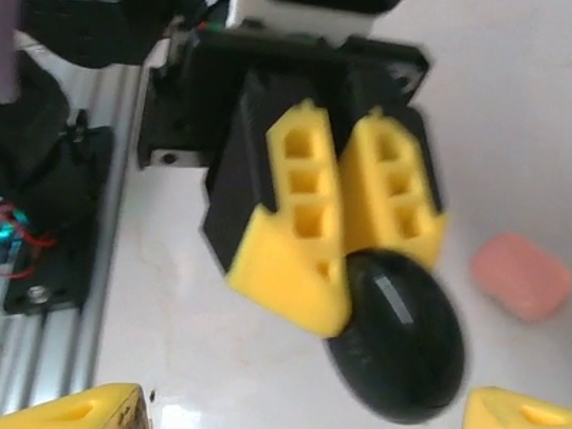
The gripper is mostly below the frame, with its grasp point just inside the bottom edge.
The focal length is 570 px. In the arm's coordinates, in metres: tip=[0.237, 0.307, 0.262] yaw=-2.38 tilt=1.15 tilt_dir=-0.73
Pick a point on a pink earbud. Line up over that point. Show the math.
Pink earbud: at (522, 277)
Going straight down, the gripper lands: below the picture
Offset right in the picture: about 0.099 m
Offset up in the picture: about 0.157 m
Picture right, in the arm's axes = (cos(yaw), sin(yaw)) = (cos(-2.38), sin(-2.38)) = (-0.724, -0.690)
Picture up, in the arm's axes = (-sin(yaw), cos(yaw)) = (0.690, -0.724)
Move = offset right * picture right + offset up * picture up = 0.099 * (-0.724, -0.690) + 0.157 * (0.690, -0.724) = (0.037, -0.182) m
Target = tip + move = (0.237, 0.307) + (0.037, -0.182) = (0.274, 0.125) m
Distance to move = sqrt(0.037^2 + (-0.182)^2) = 0.186 m
Lined up before moving (within 0.02 m)? 0.186 >= 0.02, so no
